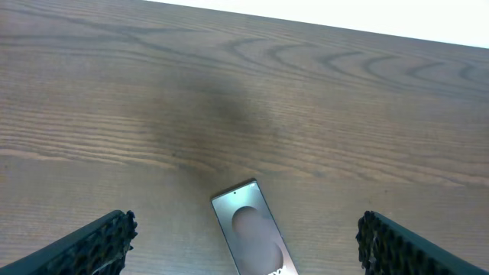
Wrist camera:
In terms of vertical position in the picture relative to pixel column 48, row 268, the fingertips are further up.
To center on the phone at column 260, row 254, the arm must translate right.
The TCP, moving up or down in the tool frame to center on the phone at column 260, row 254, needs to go 23 cm down.
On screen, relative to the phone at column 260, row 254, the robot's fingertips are higher.
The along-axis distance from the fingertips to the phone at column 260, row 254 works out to 17 cm.
